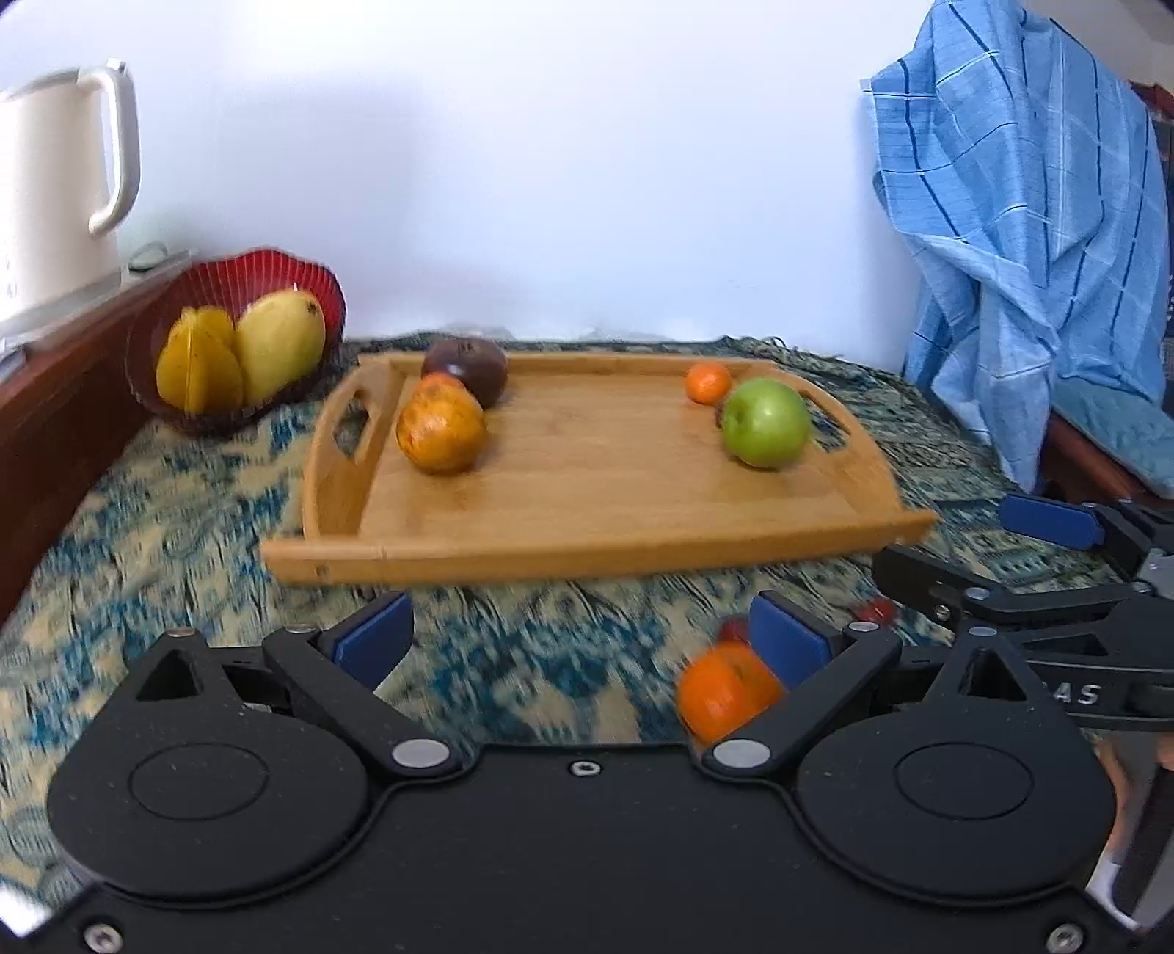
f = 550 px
1. how far is the mango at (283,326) from the camera along each axis (x right, y down, z forward)? give three numbers in centimeters.
[-23.3, -10.6, 37.1]
2. Could you estimate the x, y, z coordinates of the apple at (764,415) relative to the camera? I'd like them in centimeters, and the axes are x right, y down, z forward.
[11.2, -3.0, 32.9]
